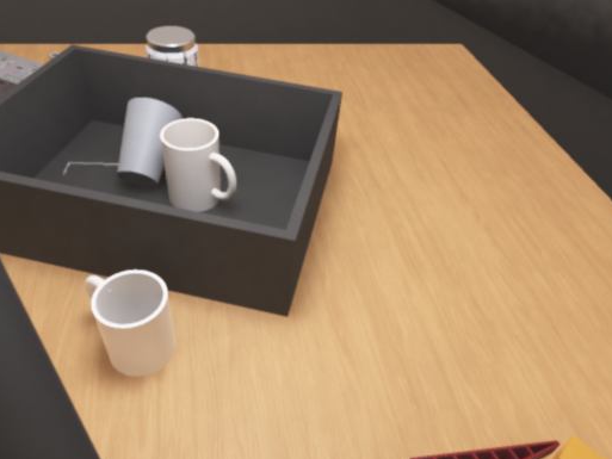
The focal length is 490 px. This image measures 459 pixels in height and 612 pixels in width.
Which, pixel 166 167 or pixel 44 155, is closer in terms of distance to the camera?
pixel 166 167

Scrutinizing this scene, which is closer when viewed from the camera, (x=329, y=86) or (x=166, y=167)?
(x=166, y=167)

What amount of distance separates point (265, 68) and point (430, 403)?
0.716 metres

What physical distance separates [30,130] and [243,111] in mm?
284

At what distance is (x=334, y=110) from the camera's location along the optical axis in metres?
0.637

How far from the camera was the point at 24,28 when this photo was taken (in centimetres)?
238.1

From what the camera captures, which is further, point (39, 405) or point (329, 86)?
point (329, 86)

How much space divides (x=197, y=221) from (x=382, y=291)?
0.779 feet

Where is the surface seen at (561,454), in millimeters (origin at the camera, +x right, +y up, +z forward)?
(181, -160, 351)

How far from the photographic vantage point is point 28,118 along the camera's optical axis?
63.5 centimetres

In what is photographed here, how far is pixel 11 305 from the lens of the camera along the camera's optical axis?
0.208 m

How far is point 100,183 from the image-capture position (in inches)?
26.53

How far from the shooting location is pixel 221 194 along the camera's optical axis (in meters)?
0.633

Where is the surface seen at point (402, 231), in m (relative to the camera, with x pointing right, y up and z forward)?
(0.129, -0.003, 0.658)

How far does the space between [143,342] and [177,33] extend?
54.6 cm

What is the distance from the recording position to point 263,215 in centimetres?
65.4

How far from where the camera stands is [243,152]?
2.473 ft
